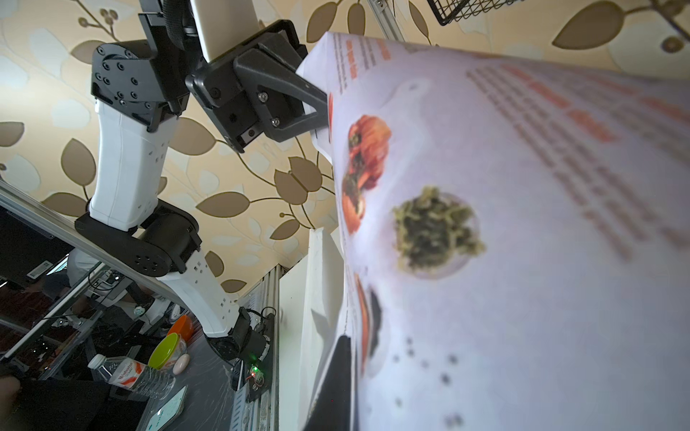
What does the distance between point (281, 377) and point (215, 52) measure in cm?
57.9

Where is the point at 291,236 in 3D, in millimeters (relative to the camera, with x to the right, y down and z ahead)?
(-214, 84, 877)

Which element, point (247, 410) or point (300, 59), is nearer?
point (300, 59)

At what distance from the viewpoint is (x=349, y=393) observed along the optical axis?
0.209 ft

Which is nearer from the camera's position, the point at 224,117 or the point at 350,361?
the point at 350,361

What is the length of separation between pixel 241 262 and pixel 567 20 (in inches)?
38.18

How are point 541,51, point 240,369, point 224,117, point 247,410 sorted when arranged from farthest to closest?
point 240,369 > point 247,410 > point 541,51 > point 224,117

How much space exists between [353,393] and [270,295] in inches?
31.48

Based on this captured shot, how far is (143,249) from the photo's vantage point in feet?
1.243

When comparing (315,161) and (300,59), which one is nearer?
(300,59)

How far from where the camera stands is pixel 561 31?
1.067 ft

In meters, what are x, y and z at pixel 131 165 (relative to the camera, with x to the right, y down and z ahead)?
(-0.280, -0.055, 0.308)

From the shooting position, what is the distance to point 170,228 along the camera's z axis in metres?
0.414

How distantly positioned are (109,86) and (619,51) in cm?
58.1

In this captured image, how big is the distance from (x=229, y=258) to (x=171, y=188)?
278 mm

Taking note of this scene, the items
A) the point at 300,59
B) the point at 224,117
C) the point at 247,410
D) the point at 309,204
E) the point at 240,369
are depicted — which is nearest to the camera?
the point at 300,59

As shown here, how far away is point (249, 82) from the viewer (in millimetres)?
198

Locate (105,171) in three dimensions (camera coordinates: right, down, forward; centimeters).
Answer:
(-31.6, -4.8, 31.1)

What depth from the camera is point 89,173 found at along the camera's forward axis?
67.2 cm

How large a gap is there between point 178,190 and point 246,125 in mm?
660

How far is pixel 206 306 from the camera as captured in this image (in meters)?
0.508

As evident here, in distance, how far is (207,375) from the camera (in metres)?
0.728

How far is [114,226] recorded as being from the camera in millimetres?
354
